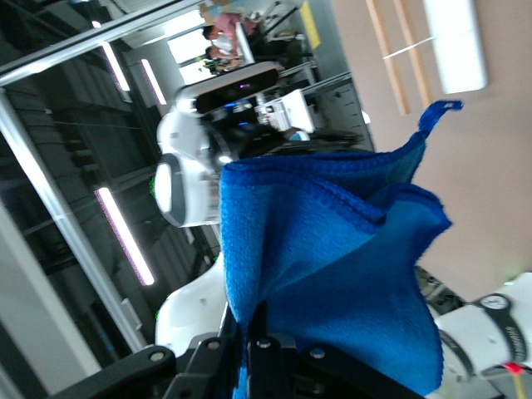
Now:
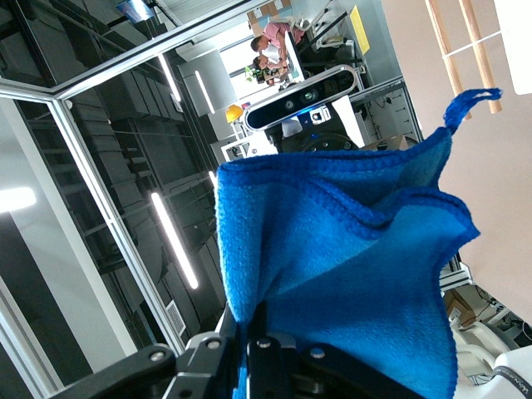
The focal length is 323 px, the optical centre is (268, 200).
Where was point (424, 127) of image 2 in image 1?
[371, 121]
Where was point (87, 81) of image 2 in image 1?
[24, 68]
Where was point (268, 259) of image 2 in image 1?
moved
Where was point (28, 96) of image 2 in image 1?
out of view
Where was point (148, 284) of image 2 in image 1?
[102, 283]
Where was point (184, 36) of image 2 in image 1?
[132, 26]
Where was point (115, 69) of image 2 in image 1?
[56, 57]
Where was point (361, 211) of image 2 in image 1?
moved
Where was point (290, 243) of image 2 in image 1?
moved
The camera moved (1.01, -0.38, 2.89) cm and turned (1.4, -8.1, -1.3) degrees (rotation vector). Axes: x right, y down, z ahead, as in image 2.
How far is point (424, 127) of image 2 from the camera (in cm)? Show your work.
Same point in image 1: (371, 121)
Lens distortion: small
With the camera's turn undone = (371, 121) rotated by (-1.4, 8.1, 1.3) degrees = (425, 128)
Parallax in x = 425 − 424 = 1 px, too small to triangulate
Depth ≈ 108.1 cm
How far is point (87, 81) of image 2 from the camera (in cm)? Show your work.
Same point in image 1: (24, 68)
Lens distortion: small
With the camera's turn undone = (24, 68) rotated by (-1.4, 8.1, 1.3) degrees = (94, 84)
Parallax in x = 94 − 87 = 7 px, too small to triangulate
Depth ≈ 112.4 cm
